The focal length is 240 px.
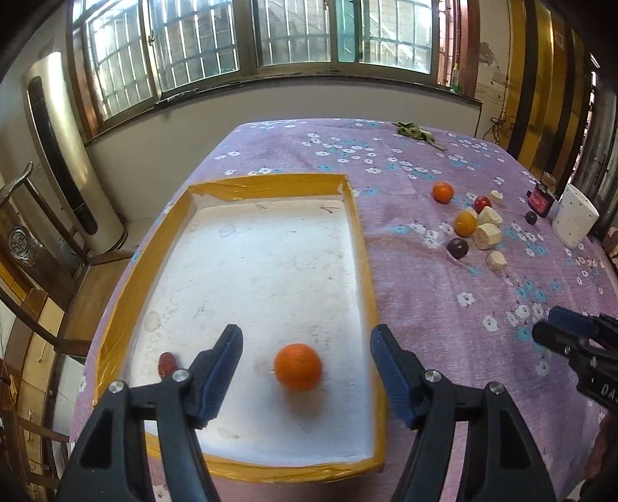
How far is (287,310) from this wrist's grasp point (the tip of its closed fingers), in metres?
0.084

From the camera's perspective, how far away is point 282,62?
100.4cm

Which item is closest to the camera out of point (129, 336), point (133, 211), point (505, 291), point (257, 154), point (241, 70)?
point (129, 336)

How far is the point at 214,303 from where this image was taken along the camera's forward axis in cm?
22.1

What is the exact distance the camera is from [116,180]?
1.328 meters

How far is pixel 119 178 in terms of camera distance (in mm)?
1324

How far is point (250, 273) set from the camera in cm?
24.4

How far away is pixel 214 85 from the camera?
1.001 m

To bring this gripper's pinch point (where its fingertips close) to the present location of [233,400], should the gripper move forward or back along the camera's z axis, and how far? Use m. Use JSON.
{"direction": "forward", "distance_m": 0.029}

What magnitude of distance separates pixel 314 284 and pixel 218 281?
0.101 meters

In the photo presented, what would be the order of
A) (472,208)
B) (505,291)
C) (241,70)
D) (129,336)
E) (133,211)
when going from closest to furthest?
1. (129,336)
2. (505,291)
3. (472,208)
4. (241,70)
5. (133,211)

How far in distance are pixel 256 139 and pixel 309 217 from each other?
0.333 meters

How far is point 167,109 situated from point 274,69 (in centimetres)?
68.4

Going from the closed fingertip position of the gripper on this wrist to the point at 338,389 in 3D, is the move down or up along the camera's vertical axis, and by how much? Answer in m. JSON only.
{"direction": "down", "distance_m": 0.060}

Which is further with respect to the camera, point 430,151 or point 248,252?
point 430,151

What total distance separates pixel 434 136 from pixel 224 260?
2.141ft

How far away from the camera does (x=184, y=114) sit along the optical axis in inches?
41.87

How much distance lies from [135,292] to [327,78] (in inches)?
51.07

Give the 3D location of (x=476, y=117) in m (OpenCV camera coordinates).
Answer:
(1.066, -0.928, 0.972)

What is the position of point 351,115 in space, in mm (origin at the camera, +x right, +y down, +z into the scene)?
(253, -829, 1106)

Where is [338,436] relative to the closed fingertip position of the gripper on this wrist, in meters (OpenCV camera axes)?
(0.024, 0.089, 0.008)

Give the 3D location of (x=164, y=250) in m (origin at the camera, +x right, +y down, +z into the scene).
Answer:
(-0.174, -0.019, 0.255)

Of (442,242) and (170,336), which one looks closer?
(170,336)

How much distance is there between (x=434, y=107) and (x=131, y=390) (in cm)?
156.8

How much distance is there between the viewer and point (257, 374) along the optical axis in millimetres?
174

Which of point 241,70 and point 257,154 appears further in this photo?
point 241,70

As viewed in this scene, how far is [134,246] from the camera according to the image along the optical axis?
1.454 m
